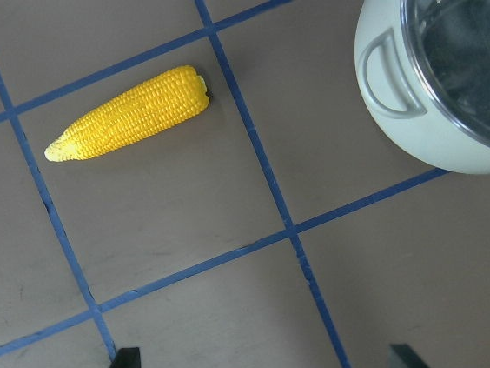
Camera distance of the corn in mm? Answer: 397 mm
For my lab report, what is the width of the corn in mm? Answer: 47 mm
What is the longest dimension of the corn in mm? Answer: 182 mm
From the corn located at <171, 97>, how far is the lid located at <453, 36> in mm? Answer: 280 mm
